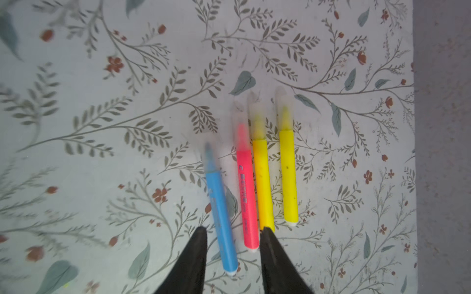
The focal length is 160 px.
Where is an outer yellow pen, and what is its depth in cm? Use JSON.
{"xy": [283, 98], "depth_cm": 18.1}
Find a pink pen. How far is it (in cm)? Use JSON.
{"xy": [239, 113], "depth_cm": 16.8}
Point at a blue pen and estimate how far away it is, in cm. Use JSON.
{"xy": [210, 159], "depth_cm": 16.5}
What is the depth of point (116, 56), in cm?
14.1
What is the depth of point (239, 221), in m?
0.176
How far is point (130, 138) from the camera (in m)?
0.145
